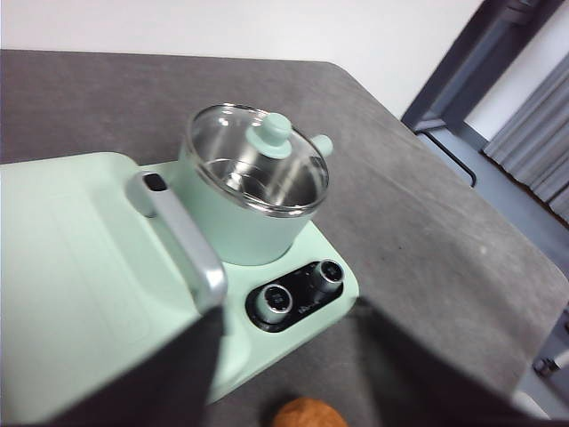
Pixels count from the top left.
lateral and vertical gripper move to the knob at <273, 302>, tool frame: 1.8 centimetres left, then 14.2 centimetres down.
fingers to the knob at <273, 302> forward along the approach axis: 22.3 centimetres.
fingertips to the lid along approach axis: 31.1 centimetres.
